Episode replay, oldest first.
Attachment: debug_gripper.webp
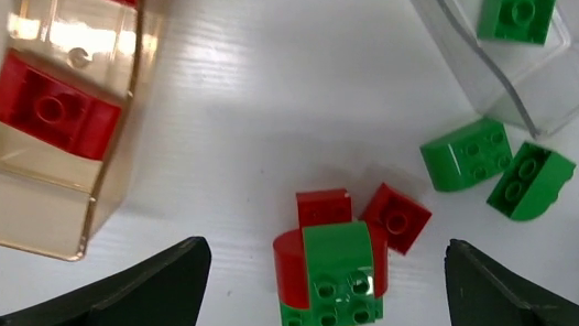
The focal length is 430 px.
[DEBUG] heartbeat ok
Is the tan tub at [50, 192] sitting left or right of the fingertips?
left
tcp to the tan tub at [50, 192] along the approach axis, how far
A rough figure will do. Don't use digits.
three inches
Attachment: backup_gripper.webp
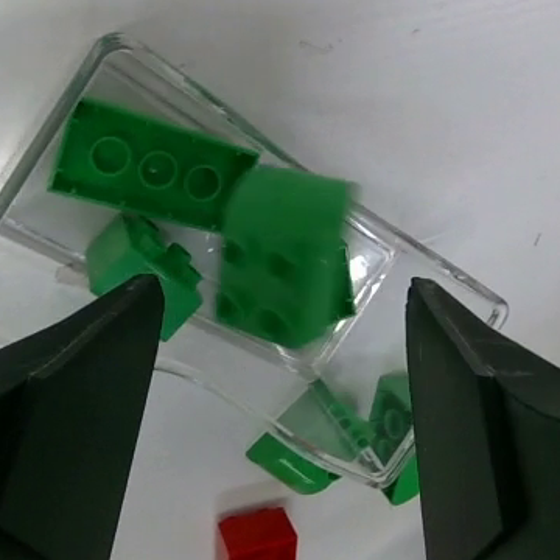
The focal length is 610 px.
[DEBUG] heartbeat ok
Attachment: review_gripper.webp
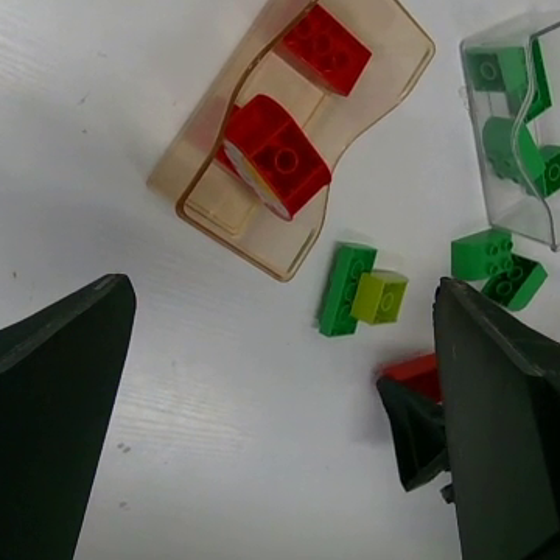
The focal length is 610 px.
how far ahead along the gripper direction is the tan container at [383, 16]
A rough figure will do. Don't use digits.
nine inches
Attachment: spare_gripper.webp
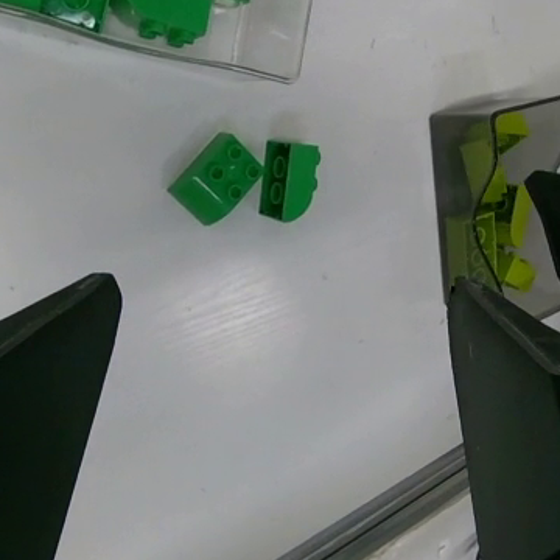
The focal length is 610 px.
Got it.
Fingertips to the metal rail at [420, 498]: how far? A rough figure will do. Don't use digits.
seventeen inches
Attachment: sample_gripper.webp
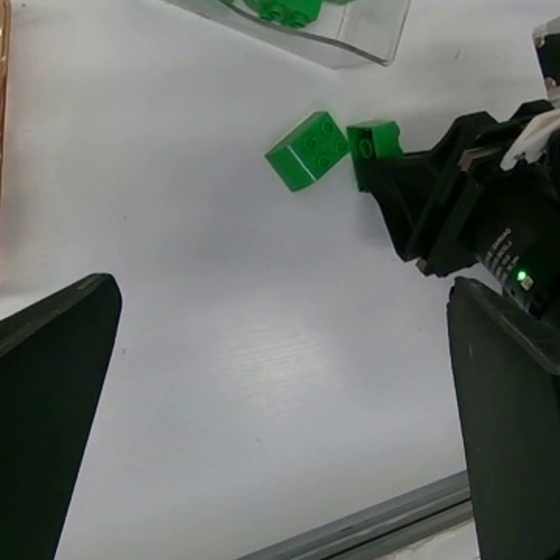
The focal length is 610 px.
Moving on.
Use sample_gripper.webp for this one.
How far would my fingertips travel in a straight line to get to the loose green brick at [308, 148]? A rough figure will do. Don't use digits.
ten inches
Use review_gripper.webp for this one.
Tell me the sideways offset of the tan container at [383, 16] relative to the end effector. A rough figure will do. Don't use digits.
right by two inches
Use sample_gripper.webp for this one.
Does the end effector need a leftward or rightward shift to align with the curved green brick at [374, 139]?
right
